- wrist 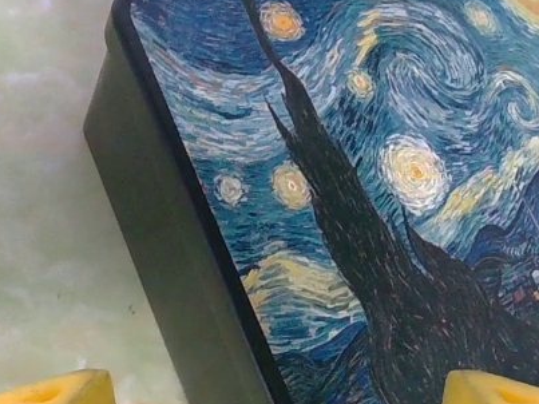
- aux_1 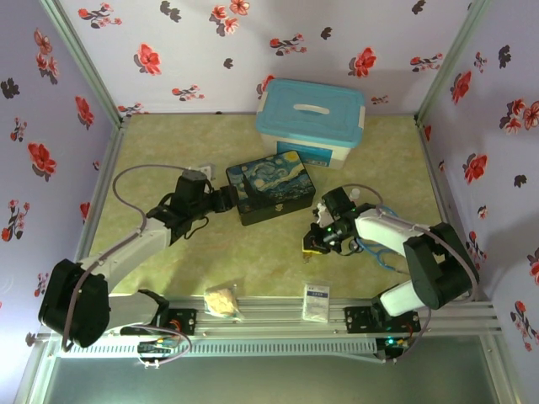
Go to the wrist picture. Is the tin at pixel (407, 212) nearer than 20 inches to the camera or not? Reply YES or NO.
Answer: YES
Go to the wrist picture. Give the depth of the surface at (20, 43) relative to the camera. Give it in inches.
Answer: 9.2 inches
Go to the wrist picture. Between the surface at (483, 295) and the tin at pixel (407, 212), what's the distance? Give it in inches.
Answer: 1.6 inches
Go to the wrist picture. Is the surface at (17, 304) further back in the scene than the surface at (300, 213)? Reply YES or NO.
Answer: YES
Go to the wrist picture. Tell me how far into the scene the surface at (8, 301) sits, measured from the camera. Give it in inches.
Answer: 7.8 inches
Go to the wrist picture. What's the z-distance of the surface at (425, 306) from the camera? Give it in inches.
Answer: 6.9 inches
